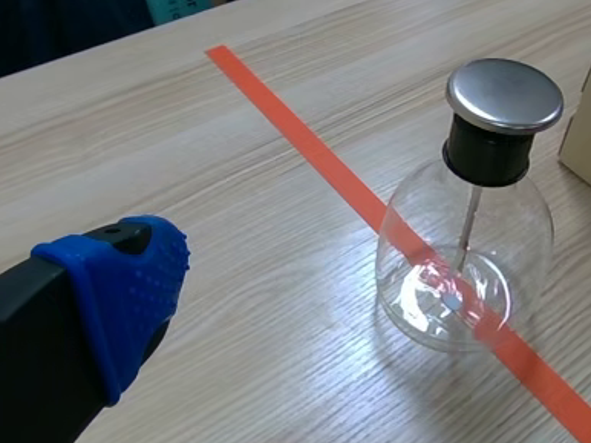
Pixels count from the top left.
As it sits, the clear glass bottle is 154 millimetres tall.
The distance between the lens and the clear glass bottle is 294 millimetres.
